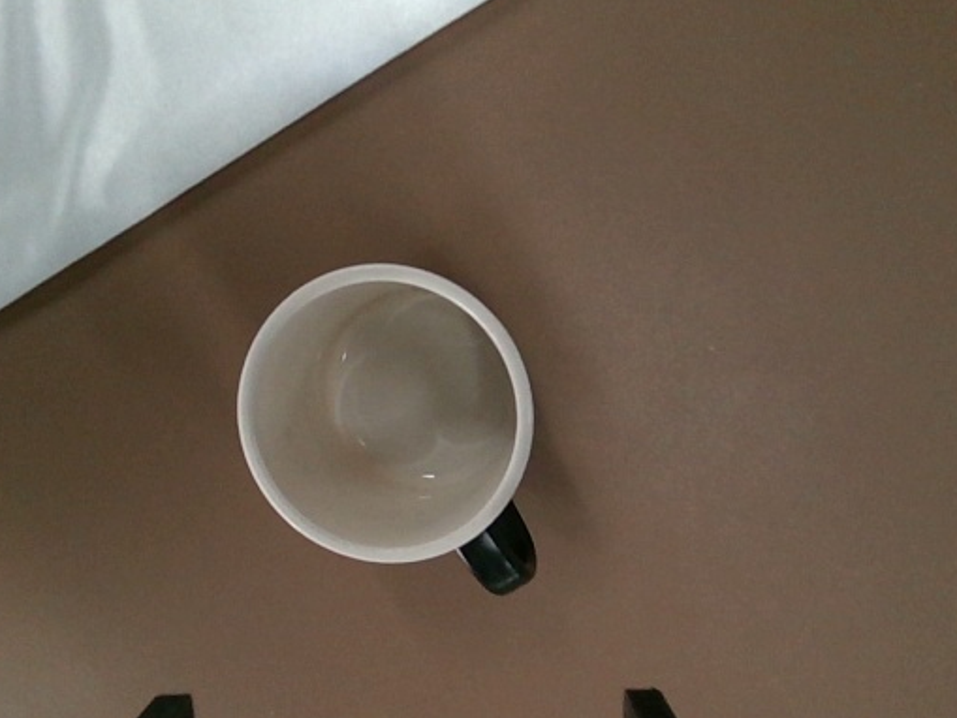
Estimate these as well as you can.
How much should the end effector move right or left, up or down, and forward or back to get to the mug at 388,412? Reply in plain English. Head 0.019 metres left, 0.052 metres up and 0.161 metres forward.
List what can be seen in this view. mug with black handle, shiny white material, brown surface, two black gripper tips
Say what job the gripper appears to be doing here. probably approaching a mug to pick it up
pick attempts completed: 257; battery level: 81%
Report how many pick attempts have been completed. 257 pick attempts
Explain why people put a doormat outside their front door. It lets people wipe dirt and water off their shoes before coming inside.
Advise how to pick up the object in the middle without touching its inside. hold it by the handle
